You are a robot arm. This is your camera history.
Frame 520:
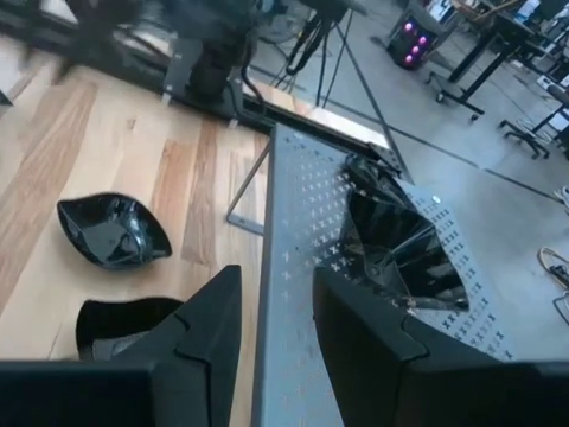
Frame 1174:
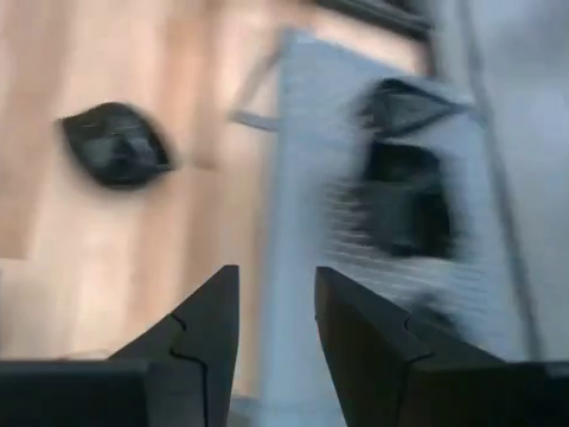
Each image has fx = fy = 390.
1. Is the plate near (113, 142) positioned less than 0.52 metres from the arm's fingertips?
yes
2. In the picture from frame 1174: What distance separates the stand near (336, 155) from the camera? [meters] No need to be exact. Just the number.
0.30
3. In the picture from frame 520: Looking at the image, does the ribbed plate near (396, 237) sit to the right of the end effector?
yes
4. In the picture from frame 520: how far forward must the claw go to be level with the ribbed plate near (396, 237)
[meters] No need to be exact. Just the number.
0.19
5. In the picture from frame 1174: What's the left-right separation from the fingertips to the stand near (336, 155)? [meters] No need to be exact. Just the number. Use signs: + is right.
+0.06
